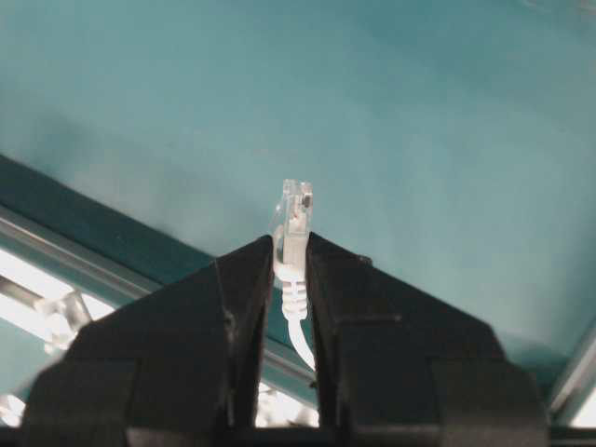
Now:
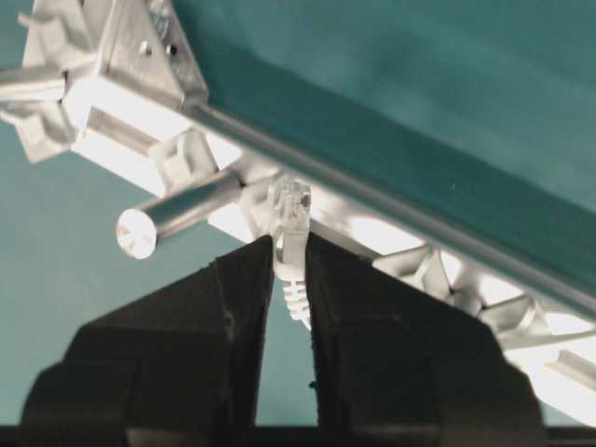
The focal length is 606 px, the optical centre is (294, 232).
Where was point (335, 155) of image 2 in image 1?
[36, 216]
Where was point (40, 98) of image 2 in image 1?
out of view
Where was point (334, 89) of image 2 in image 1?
[29, 166]
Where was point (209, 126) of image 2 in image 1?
out of view
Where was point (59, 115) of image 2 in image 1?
out of view
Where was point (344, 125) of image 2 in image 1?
[39, 193]
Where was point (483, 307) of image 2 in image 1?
hidden
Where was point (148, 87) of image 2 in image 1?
out of view
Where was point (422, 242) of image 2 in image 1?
[72, 290]
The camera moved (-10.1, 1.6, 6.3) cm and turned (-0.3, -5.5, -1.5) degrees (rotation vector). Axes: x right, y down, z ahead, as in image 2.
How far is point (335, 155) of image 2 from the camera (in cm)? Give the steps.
Match in image 1: (36, 216)
Lens distortion: small
Corrected for the turn = (36, 216) rotated by (0.3, 5.5, 1.5) degrees = (103, 208)
Disparity in x = 103 - 335 = -232 px
Pixels from centre = 103 - 294 = -191 px
Depth = (focal length · move right - pixels from centre · move ahead) / disparity = (606 · (-10.1) - (-191) · 6.3) / (-232) = (-6120.6 - (-1203.3)) / (-232) = -4917.3 / (-232) = 21.2 cm
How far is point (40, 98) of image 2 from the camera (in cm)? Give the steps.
Match in image 1: out of view, so can't triangulate
Estimated depth ≈ 19.7 cm
